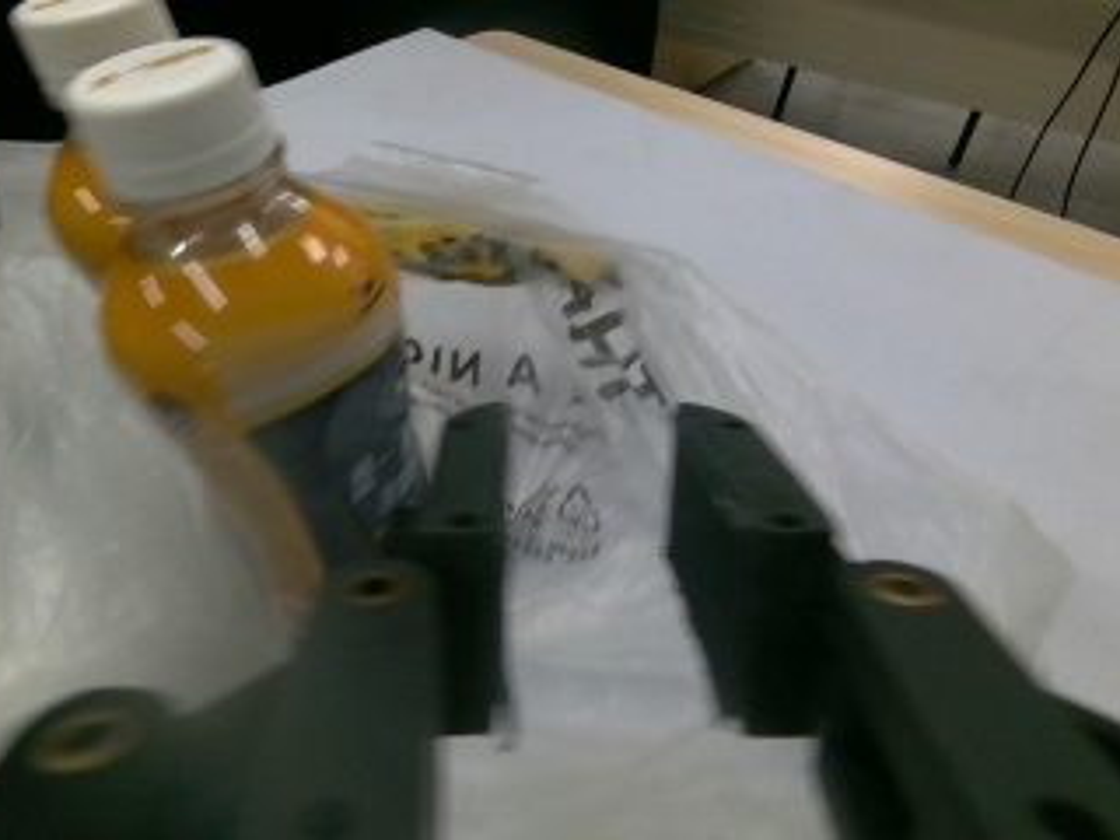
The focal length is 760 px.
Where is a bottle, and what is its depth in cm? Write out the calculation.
Position in the image: (250, 281)
Edges: (133, 379), (360, 216)
Apparent size = sqrt((360 - 133)**2 + (379 - 216)**2) = 279 px
Actual size ~ 5.2 cm
Depth = focal length * actual size / apparent size = 760 * 5.2 / 279 = 14.2 cm
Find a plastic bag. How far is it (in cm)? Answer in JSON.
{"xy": [106, 572], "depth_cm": 25.6}
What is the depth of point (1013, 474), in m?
0.25
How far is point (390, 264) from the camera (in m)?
0.15
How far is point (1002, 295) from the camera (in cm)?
31.5
